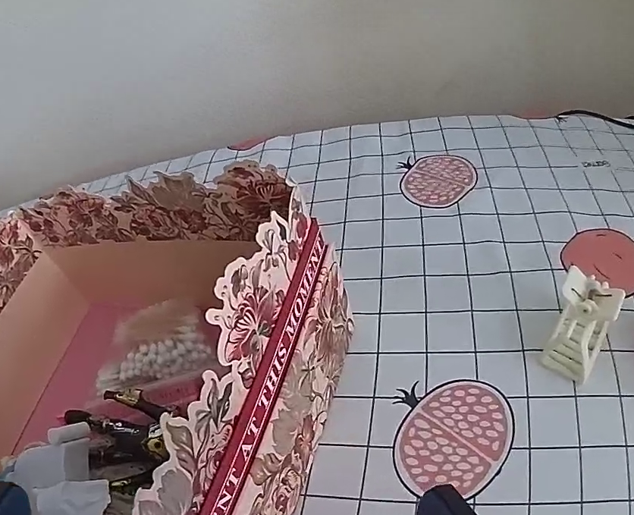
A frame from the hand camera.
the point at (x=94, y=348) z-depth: 32.2 centimeters
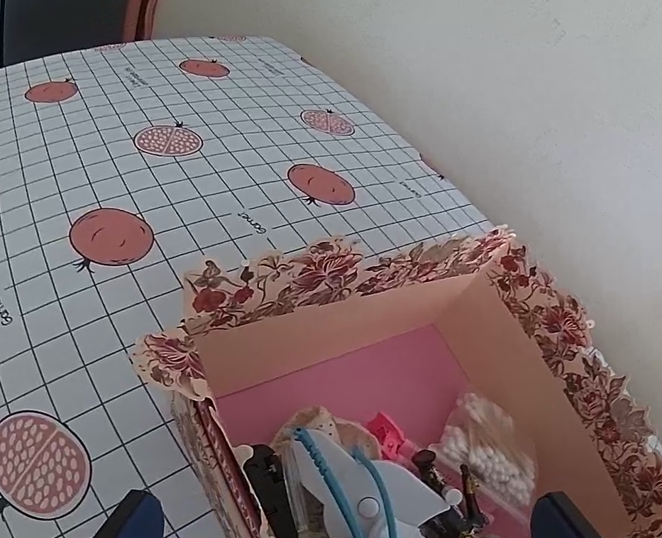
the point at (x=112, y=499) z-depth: 19.8 centimeters
